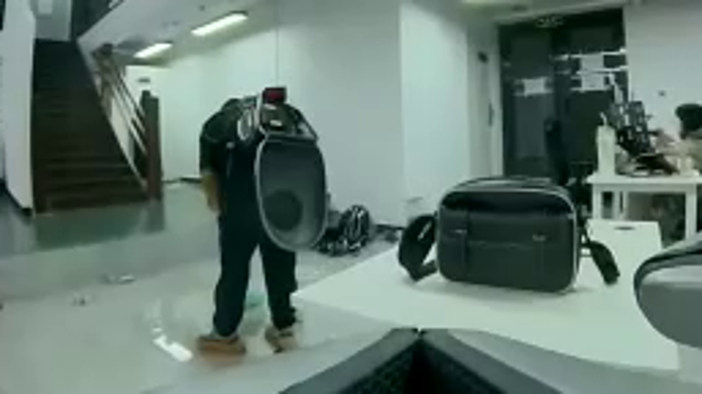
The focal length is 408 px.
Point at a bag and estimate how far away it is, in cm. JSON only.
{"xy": [507, 234], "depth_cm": 65.8}
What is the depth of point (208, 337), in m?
1.817
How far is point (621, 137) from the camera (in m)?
2.104
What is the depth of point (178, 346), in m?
1.790
